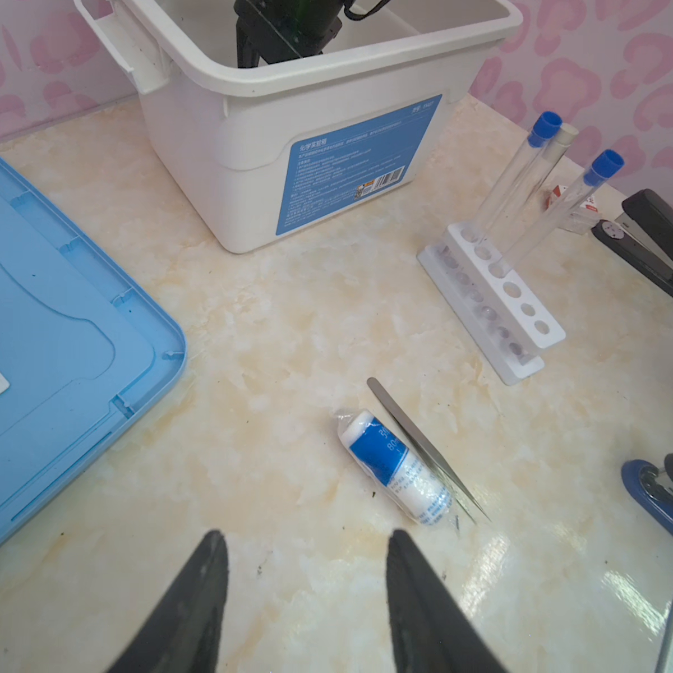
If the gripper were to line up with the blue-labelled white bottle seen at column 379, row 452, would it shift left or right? right
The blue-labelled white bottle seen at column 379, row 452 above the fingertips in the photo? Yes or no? yes
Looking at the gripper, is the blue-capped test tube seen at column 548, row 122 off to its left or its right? right
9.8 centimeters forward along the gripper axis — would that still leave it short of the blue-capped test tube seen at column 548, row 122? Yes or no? yes
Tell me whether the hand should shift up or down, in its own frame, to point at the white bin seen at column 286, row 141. up
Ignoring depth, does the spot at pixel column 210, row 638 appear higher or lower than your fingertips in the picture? lower
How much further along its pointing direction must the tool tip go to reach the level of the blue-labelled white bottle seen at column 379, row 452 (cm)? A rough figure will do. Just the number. 15
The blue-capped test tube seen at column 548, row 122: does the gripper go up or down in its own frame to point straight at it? up
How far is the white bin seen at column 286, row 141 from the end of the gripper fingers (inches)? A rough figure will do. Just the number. 11
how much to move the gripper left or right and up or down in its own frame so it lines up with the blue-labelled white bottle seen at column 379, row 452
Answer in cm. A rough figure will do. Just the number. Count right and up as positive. [6, -10]
